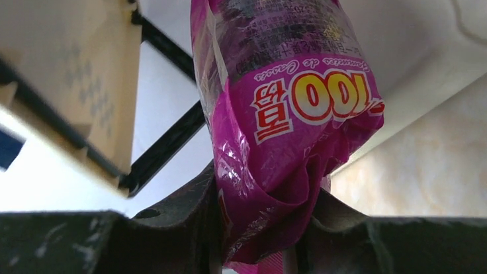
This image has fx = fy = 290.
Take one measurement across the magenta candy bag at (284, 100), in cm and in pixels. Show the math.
Physical size: about 5.5 cm
Opposite edges: (205, 113), (375, 87)
Apparent size = sqrt((375 - 205)^2 + (113 - 87)^2) = 172 px
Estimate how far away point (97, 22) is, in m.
0.255
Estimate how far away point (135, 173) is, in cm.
30.3
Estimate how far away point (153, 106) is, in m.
0.354
